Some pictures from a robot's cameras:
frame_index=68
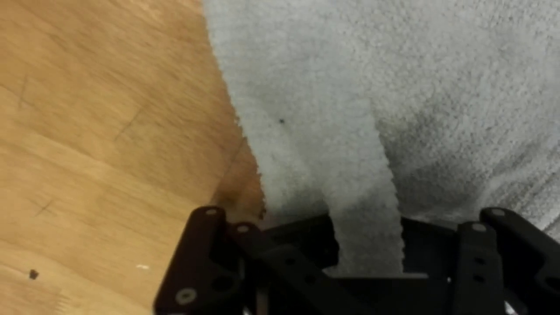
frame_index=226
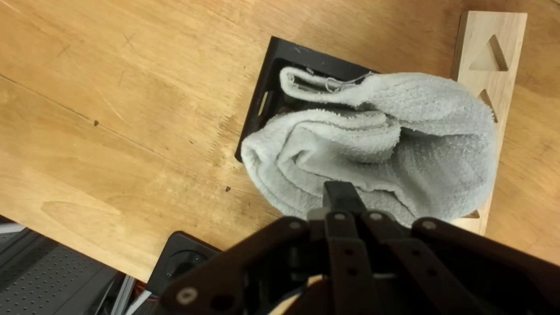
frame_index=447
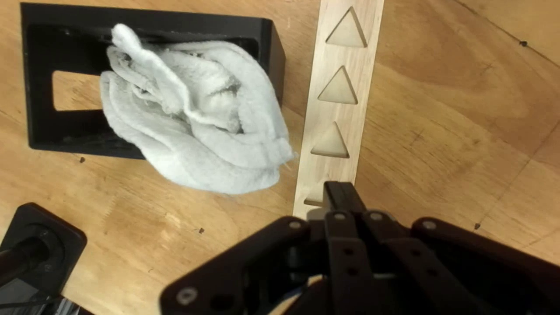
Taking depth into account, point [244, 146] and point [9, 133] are 292 mm apart.
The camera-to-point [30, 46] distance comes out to 184 mm.
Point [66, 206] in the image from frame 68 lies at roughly 154 mm from the camera.
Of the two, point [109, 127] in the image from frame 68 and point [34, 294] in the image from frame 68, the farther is point [34, 294] in the image from frame 68.
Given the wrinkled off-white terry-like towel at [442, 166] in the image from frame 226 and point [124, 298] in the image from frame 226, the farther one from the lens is point [124, 298] in the image from frame 226.
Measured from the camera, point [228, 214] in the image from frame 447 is 322 mm away.
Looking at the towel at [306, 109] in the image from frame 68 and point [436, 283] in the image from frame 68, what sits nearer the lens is point [436, 283] in the image from frame 68.
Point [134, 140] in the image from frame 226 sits 337 mm from the camera.
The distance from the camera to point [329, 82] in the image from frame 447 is 285 mm.
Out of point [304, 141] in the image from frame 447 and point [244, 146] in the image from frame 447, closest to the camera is point [244, 146] in the image from frame 447.
